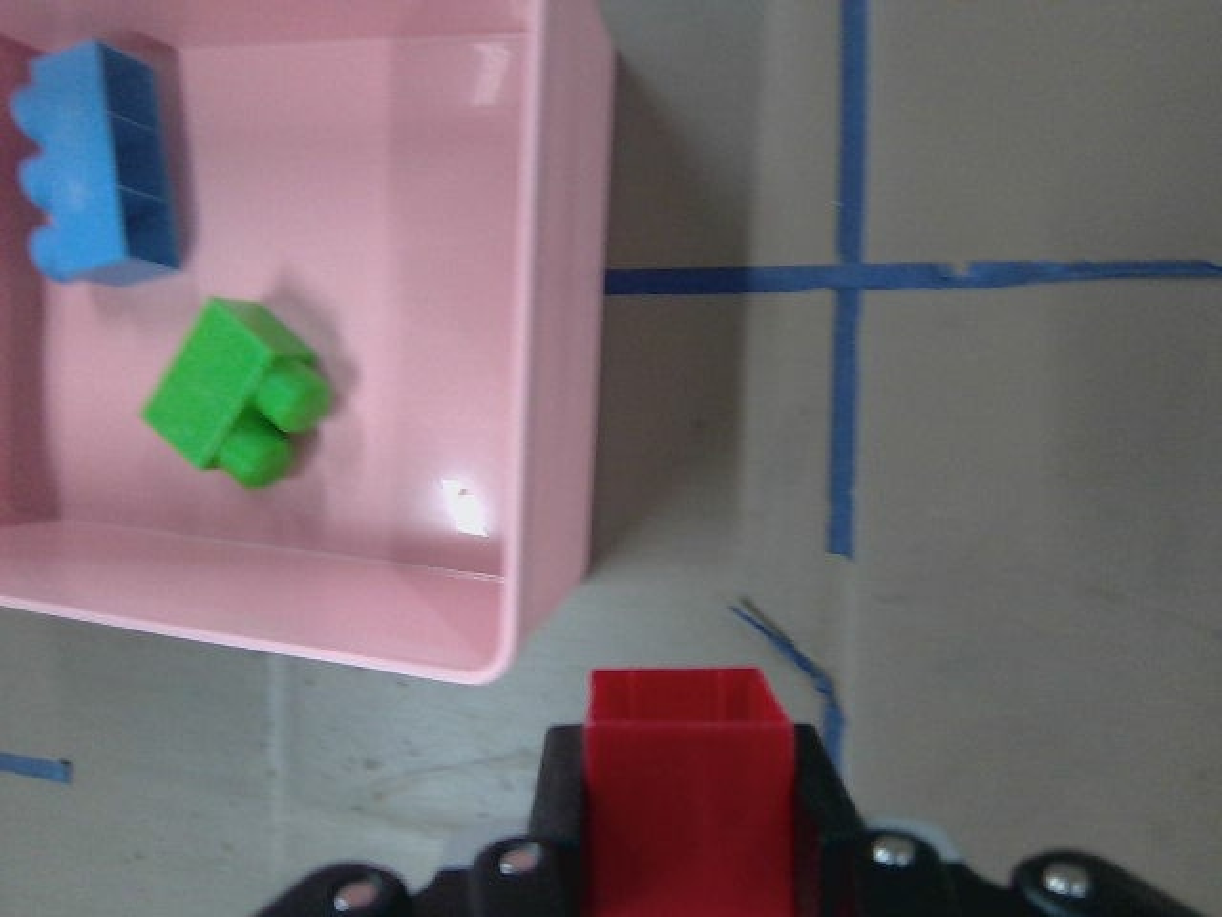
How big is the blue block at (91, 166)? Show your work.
True span ≈ 9.9 cm
Opposite edges: (75, 46), (108, 282)
Span in pixels = √((108 − 75)² + (282 − 46)²) = 238 px
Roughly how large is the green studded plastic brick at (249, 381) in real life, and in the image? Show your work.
True span ≈ 6.9 cm
Opposite edges: (194, 465), (286, 327)
Span in pixels = √((286 − 194)² + (465 − 327)²) = 166 px
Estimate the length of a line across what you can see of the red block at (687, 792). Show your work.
True span ≈ 3.2 cm
Opposite edges: (587, 792), (793, 792)
Span in pixels = 793 − 587 = 206 px
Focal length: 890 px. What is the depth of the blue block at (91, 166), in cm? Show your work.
Depth = focal length × true span ÷ span in pixels = 890 × 9.9 ÷ 238 = 37.0 cm
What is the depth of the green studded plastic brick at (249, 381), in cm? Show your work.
Depth = focal length × true span ÷ span in pixels = 890 × 6.9 ÷ 166 = 37.0 cm
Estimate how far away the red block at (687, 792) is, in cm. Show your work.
Depth = focal length × true span ÷ span in pixels = 890 × 3.2 ÷ 206 = 13.8 cm
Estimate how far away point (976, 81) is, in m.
0.315
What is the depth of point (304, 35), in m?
0.375
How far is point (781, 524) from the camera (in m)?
0.342
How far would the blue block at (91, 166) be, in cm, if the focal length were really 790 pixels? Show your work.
Depth = focal length × true span ÷ span in pixels = 790 × 9.9 ÷ 238 = 32.9 cm
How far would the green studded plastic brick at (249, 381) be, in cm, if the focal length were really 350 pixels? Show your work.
Depth = focal length × true span ÷ span in pixels = 350 × 6.9 ÷ 166 = 14.5 cm
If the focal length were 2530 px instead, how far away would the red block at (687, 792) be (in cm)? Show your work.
Depth = focal length × true span ÷ span in pixels = 2530 × 3.2 ÷ 206 = 39.3 cm
